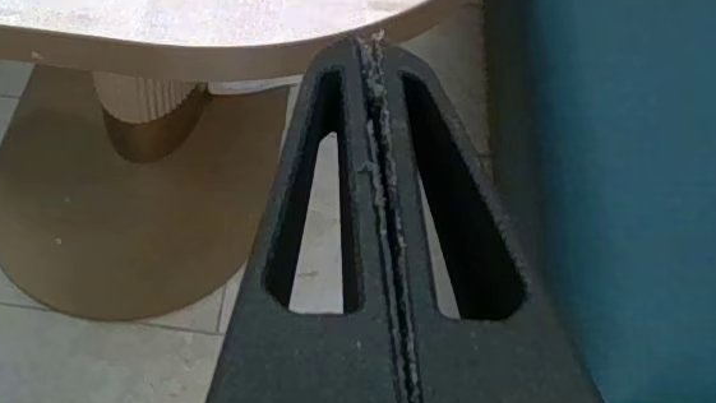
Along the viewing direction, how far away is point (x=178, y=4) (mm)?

294 millimetres

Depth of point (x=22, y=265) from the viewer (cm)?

100.4 centimetres

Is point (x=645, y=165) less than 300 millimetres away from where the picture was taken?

no

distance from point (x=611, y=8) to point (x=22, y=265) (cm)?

74.6 centimetres

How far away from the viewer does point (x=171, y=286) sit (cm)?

100.7 centimetres

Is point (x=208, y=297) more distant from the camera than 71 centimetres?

yes

